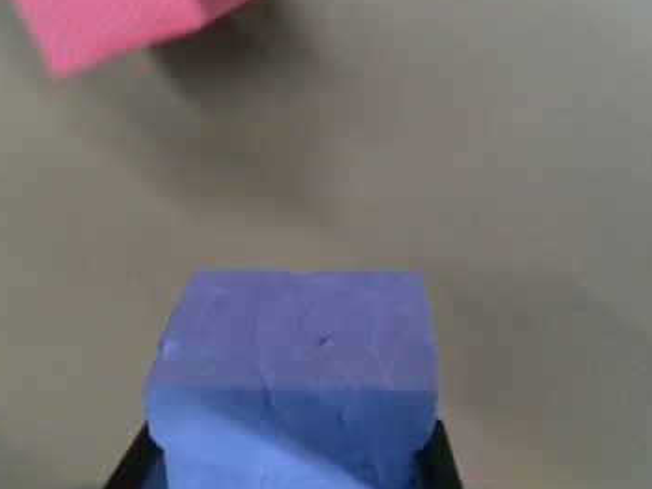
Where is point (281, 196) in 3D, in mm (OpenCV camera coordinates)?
(-19, -21, 306)

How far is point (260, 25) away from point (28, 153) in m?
0.131

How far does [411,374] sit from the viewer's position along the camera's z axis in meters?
0.141

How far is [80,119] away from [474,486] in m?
0.256

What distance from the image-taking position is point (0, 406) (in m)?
0.420

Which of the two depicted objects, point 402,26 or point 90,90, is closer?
point 402,26

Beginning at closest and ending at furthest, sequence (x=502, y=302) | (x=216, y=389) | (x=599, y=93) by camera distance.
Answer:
1. (x=216, y=389)
2. (x=599, y=93)
3. (x=502, y=302)

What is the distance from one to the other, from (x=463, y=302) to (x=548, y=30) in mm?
120

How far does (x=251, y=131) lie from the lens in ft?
0.965

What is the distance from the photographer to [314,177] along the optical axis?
29.8 cm

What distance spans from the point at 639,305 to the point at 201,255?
19.0 centimetres

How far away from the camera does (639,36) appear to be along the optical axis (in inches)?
9.45

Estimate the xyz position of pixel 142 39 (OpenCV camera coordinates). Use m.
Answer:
(-0.057, -0.064, 0.223)

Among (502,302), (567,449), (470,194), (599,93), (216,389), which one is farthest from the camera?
(567,449)

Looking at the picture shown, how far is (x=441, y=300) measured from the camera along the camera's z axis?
31.3 centimetres

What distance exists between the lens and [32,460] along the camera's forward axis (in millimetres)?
437

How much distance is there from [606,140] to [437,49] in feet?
0.232

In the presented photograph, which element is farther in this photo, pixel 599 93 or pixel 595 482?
pixel 595 482

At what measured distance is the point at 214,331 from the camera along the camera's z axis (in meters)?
0.157

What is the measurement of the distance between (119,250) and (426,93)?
0.165 m

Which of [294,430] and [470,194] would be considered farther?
[470,194]

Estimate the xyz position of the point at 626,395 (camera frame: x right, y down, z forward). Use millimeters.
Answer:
(132, 66, 315)

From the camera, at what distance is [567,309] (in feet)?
0.985
